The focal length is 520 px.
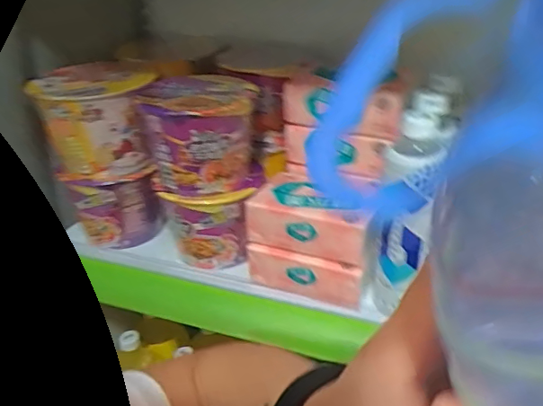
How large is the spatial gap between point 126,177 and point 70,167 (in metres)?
0.069

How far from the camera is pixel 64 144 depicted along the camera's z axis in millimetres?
609

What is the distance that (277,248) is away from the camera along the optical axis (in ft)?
1.877

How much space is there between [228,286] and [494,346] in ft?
1.579

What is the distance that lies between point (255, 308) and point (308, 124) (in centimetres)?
22.1

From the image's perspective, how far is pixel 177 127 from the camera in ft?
1.738

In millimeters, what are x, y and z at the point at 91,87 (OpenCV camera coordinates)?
(-211, -135, 608)

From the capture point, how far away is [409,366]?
188mm

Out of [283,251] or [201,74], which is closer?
[283,251]

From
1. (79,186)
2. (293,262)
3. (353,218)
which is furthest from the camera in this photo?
(79,186)

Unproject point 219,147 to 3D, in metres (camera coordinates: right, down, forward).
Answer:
(-0.055, -0.059, 0.552)

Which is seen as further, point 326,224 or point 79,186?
point 79,186

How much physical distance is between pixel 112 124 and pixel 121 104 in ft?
0.086

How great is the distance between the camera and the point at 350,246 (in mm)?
528

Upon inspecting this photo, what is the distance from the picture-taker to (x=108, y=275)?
641 millimetres

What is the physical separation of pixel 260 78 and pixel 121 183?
0.212 m

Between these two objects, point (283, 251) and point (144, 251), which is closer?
point (283, 251)

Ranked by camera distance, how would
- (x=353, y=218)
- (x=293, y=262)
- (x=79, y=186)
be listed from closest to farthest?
(x=353, y=218) → (x=293, y=262) → (x=79, y=186)

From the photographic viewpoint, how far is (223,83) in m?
0.609

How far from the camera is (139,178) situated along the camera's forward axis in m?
0.640

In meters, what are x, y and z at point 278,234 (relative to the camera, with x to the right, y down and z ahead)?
(0.007, 0.035, 0.565)

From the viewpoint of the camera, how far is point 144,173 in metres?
0.648

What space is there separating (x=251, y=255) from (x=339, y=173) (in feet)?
0.475
